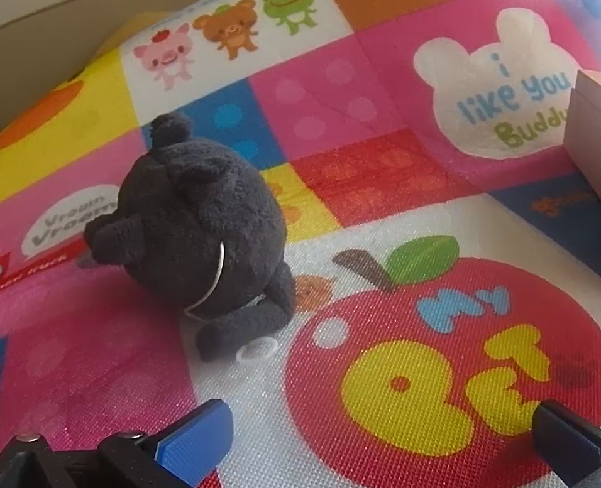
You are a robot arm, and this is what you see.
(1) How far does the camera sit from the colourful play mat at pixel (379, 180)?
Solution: 30.2 cm
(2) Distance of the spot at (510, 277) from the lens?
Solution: 20.4 cm
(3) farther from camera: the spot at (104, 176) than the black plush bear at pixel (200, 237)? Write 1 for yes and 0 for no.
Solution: 1
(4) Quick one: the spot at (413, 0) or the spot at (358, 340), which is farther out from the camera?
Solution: the spot at (413, 0)
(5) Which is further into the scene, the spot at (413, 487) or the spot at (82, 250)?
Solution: the spot at (82, 250)
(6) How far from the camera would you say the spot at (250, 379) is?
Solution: 17.1 cm
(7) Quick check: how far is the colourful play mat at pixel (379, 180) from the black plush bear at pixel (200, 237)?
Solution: 16.6 cm
